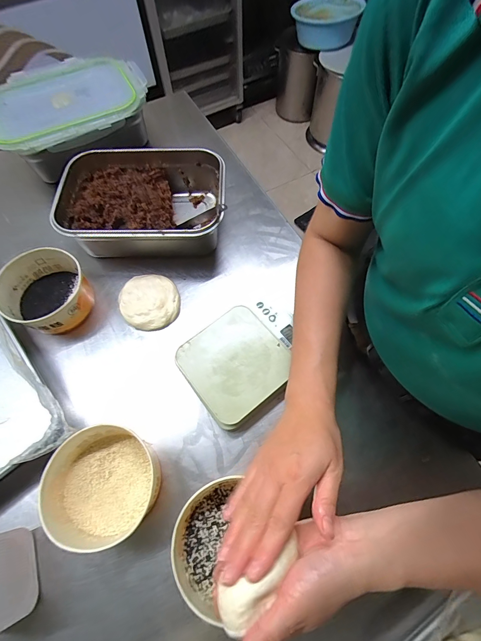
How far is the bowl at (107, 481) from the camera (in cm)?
39.0
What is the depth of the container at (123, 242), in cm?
55.7
